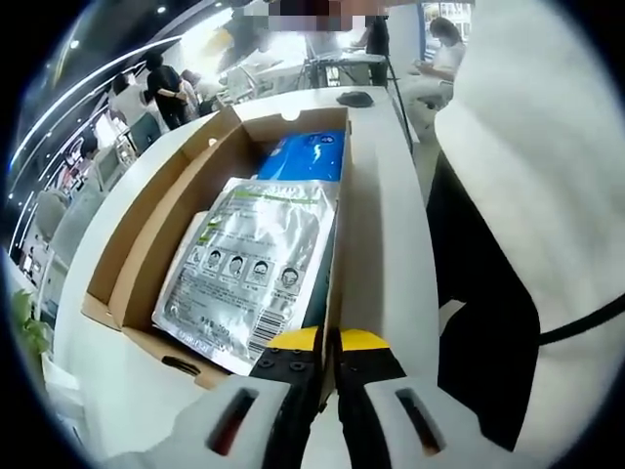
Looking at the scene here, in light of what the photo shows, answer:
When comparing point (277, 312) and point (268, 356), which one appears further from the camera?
point (277, 312)

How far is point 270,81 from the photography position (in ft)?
5.543

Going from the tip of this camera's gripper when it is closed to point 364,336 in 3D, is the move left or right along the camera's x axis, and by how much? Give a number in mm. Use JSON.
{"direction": "right", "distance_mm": 24}

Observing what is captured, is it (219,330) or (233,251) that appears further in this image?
(233,251)

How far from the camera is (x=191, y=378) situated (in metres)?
0.146

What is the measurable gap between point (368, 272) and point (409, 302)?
0.164ft

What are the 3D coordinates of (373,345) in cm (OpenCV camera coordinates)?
(2.4, 5.1, 8.7)

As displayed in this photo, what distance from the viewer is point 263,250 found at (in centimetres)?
14.5

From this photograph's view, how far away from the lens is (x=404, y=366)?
0.141 meters

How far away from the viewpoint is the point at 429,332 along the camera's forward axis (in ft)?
0.501

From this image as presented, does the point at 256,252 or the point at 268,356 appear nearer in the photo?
the point at 268,356

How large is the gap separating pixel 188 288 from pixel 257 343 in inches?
2.83

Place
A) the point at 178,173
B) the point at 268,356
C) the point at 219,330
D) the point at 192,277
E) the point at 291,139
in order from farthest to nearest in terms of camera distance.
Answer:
1. the point at 178,173
2. the point at 291,139
3. the point at 192,277
4. the point at 219,330
5. the point at 268,356

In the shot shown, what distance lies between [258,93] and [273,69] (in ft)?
1.477

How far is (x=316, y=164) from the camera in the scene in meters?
0.201

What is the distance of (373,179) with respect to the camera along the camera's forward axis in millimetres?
272

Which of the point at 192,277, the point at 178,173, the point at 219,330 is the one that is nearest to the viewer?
the point at 219,330

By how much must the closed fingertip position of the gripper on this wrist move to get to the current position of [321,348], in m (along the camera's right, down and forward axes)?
(0.002, 0.003, -0.033)

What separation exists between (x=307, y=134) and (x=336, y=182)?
115mm

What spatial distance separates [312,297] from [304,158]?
0.487 feet

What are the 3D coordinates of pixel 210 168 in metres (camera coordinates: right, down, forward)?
(-0.128, -0.079, 0.199)

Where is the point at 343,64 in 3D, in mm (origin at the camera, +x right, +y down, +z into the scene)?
(78, -687, 603)

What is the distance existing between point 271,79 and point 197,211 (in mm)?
2245

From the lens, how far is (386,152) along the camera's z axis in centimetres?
30.7

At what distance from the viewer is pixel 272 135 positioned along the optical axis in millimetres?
259

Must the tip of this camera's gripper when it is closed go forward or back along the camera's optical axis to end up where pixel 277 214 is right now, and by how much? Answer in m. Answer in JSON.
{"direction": "forward", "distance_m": 0.036}

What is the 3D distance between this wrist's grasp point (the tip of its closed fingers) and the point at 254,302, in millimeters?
43
